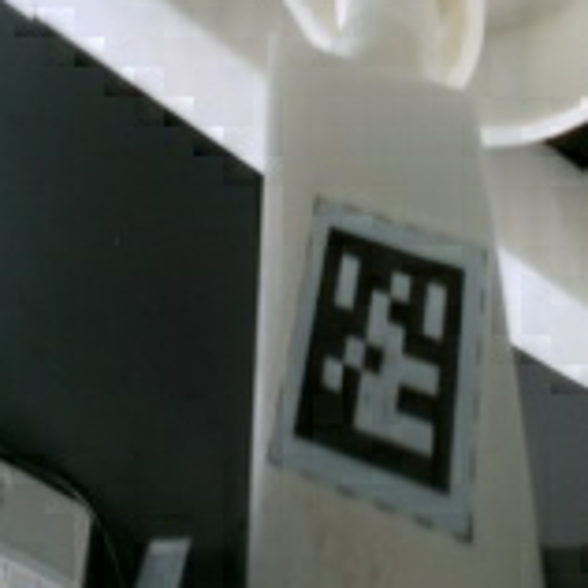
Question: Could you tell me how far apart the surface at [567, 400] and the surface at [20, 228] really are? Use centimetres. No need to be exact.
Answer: 23

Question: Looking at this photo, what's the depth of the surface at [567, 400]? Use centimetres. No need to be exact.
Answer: 23

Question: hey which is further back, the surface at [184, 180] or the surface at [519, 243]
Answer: surface at [184, 180]

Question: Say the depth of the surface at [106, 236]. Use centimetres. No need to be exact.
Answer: 25

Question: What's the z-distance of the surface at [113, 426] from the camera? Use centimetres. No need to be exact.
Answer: 33

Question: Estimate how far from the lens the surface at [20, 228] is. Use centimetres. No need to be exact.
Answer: 26

